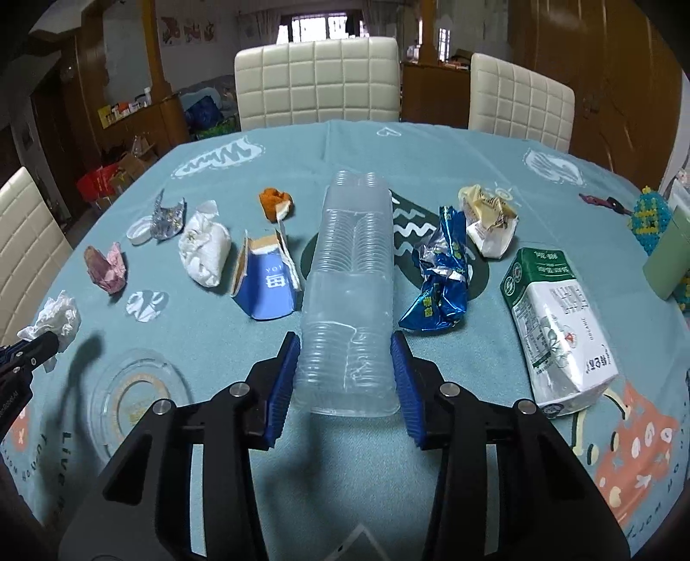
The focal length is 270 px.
**Question:** depth of the point at (140, 231)
(in centimetres)
**Answer:** Roughly 23.2 cm.

**Question:** Compare the depth of the orange scrap at (274, 203) and the torn blue carton at (268, 285); which is closer to the camera?
**Answer:** The torn blue carton.

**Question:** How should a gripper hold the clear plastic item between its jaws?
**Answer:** Squeeze it gently, because thin plastic can easily bend or crush.

**Question:** The torn blue carton at (268, 285) and pixel (303, 128): distance, in centimetres?
**Answer:** Roughly 38.9 cm.

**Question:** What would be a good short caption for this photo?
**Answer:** Gripper among litter on a dining table

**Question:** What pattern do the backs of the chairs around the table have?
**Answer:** They have a grid of padded squares.

